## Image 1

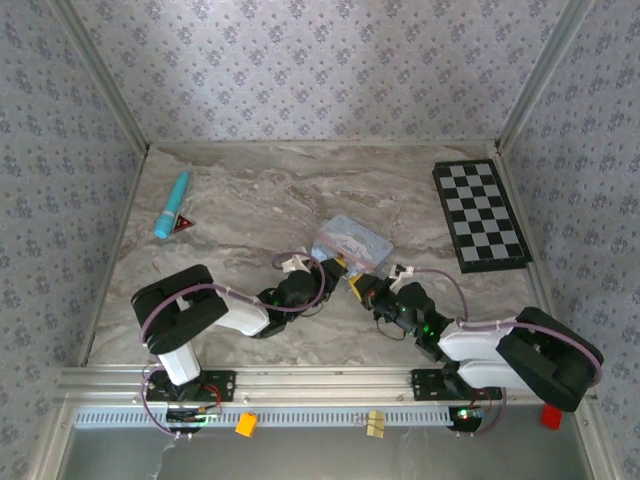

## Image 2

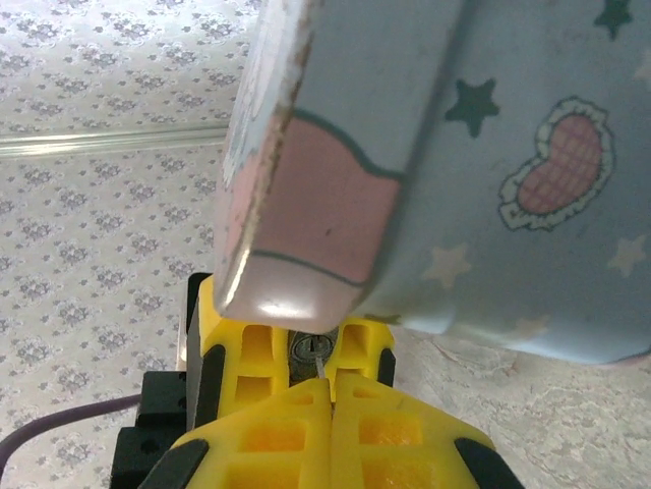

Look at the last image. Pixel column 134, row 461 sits 13.2 centimeters from the camera.
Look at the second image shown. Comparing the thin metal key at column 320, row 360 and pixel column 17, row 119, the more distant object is pixel column 17, row 119.
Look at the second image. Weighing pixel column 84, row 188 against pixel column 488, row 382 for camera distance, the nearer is pixel column 488, row 382.
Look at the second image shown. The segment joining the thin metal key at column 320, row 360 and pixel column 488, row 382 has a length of 11.9 centimeters.
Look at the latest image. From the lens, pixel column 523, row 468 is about 17.8 centimeters away.
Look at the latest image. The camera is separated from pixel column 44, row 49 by 62.1 centimeters.
